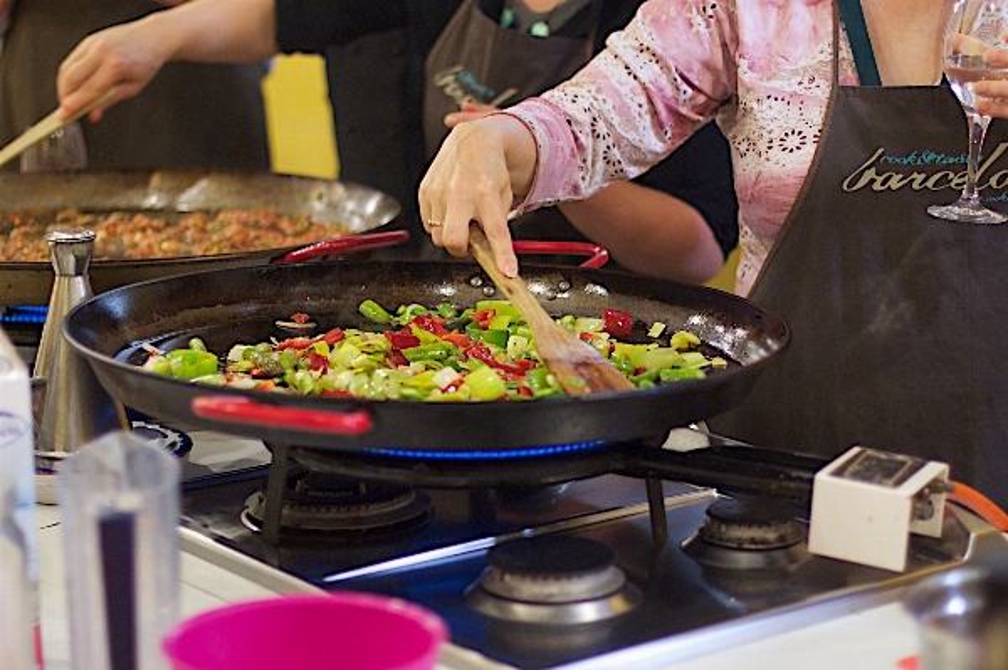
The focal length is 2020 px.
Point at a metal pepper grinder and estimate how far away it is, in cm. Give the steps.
Location: (66, 368)
Edge pixels: (68, 230), (69, 452)
Size in pixels = √((69 - 68)² + (452 - 230)²) = 222 px
Physical size ≈ 15.1 cm
Distance from the camera = focal length × physical size / size in pixels = 2020 × 15.1 / 222 = 137.4 cm
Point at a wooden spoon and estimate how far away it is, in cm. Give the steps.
Location: (550, 333)
Edge pixels: (469, 225), (603, 390)
Size in pixels = √((603 - 469)² + (390 - 225)²) = 213 px
Physical size ≈ 13.5 cm
Distance from the camera = focal length × physical size / size in pixels = 2020 × 13.5 / 213 = 128.0 cm
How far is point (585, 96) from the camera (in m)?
1.584
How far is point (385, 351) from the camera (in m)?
1.387
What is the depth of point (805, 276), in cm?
157.4
